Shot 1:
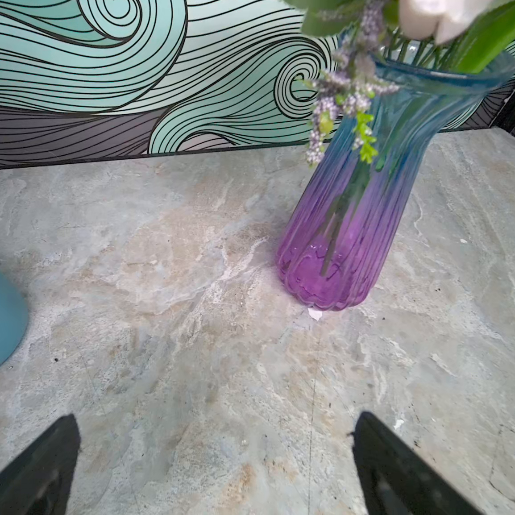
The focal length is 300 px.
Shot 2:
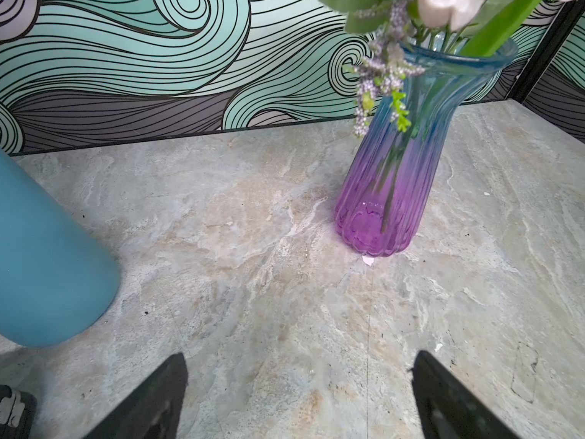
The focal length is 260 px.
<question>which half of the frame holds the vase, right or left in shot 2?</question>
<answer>right</answer>
